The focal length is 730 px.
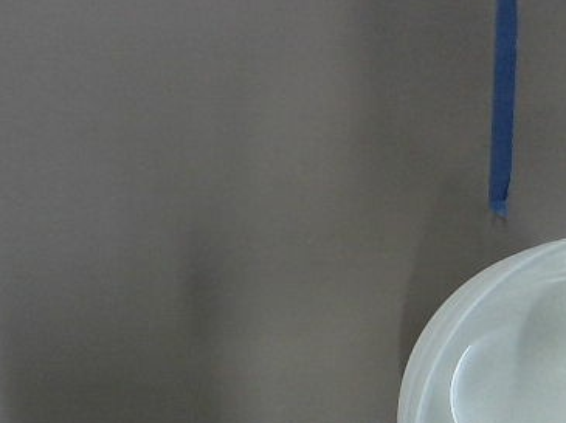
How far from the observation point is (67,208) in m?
0.29

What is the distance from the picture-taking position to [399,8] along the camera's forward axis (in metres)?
0.31

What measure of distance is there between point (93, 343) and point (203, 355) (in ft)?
0.15

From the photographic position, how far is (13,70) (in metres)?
0.28

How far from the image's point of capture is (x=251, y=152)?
0.997 ft

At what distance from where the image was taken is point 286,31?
300 millimetres

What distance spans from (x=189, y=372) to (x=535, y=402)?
16.1 cm

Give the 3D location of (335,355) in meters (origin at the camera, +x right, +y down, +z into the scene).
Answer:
(0.024, 0.064, 0.321)

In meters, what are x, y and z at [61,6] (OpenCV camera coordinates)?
(-0.086, -0.079, 0.285)

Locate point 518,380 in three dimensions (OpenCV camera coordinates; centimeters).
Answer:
(10.8, 7.8, 33.5)

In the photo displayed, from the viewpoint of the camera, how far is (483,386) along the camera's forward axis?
33.2 centimetres

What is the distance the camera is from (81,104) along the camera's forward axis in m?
0.29

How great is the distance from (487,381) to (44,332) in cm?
19.9

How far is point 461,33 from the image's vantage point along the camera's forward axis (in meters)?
0.31

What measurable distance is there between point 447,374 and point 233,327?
0.327ft

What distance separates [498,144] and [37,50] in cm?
19.5

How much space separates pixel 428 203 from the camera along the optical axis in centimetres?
32.0

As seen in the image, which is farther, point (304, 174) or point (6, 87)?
point (304, 174)

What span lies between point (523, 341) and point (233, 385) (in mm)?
133

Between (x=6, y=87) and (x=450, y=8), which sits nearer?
(x=6, y=87)

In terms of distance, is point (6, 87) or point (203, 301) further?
point (203, 301)
